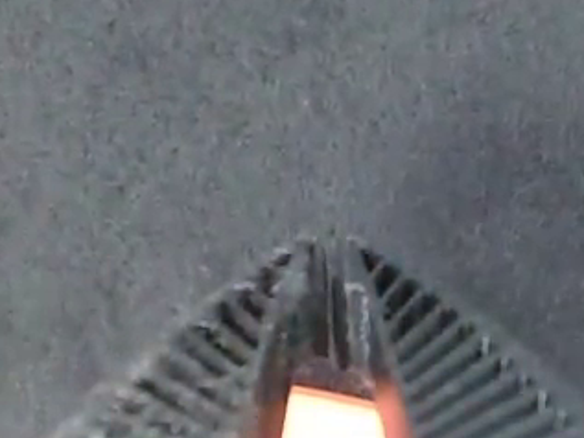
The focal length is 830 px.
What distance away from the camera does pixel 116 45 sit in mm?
157

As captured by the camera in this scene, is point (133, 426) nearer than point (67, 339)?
Yes

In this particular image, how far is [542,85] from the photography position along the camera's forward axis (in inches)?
5.81

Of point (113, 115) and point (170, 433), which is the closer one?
point (170, 433)

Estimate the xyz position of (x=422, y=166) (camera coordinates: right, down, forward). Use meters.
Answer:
(0.024, -0.009, 0.151)

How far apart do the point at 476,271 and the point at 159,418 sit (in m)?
0.074

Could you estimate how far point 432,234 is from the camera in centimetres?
15.1

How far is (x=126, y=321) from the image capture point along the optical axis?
0.159 metres

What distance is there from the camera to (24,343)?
16.1cm

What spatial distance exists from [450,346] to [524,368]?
1.0 cm

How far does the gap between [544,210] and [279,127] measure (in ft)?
0.167

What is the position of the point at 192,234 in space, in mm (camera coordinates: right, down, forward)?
(-18, 3, 157)

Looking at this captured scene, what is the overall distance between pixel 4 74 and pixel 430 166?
8.0 centimetres

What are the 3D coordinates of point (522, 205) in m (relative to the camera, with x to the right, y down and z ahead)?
(0.042, -0.002, 0.149)

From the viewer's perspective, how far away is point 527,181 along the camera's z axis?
14.8 cm

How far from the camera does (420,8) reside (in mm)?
150

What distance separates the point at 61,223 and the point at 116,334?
0.89 inches

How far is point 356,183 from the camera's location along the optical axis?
0.500ft

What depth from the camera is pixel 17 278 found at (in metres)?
0.161

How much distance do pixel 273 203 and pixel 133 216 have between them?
0.026 m

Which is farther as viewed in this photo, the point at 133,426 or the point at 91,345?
the point at 91,345
